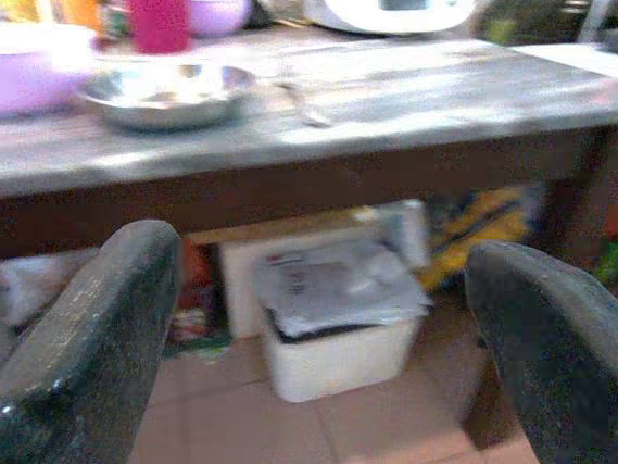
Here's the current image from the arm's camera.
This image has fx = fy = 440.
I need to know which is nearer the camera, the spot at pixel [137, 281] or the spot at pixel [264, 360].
I'd say the spot at pixel [137, 281].

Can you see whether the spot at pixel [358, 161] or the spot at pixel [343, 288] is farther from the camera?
The spot at pixel [343, 288], I'd say.

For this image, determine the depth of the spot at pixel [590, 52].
The camera is 28.4 inches from the spot at pixel [590, 52].

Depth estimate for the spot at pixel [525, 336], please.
Close to 3.2 inches.

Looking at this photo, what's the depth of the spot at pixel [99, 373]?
The depth is 2.4 inches.

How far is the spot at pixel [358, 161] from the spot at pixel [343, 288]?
~21.0 inches

